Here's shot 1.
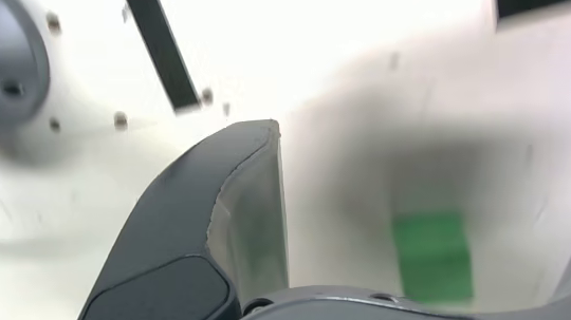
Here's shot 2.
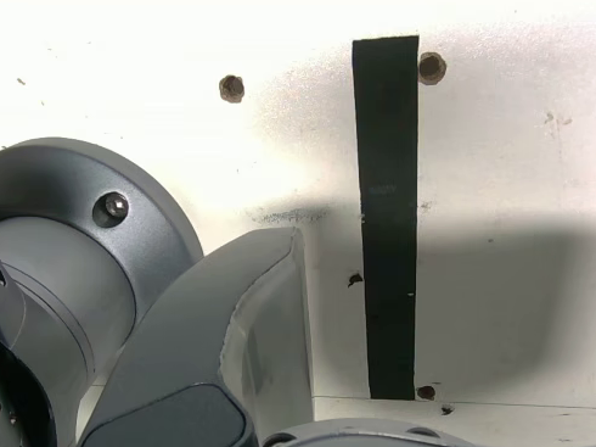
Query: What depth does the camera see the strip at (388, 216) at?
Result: 6.8 in.
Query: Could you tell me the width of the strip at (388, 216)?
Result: 0.8 in.
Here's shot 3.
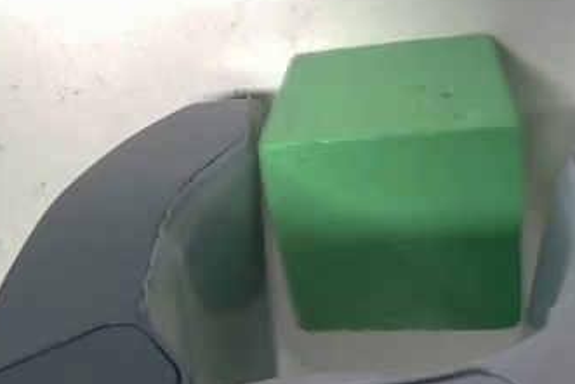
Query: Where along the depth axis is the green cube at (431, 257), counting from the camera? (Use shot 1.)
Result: 9.1 in.
